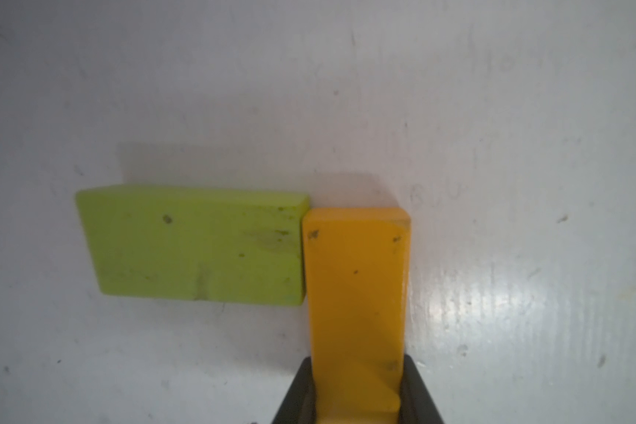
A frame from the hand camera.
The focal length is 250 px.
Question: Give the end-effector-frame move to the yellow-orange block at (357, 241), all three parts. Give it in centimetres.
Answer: right by 0.4 cm, up by 5.5 cm and back by 0.6 cm

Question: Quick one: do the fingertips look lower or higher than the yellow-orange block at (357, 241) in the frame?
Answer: lower

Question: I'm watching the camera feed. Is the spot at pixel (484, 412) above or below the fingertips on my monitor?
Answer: below

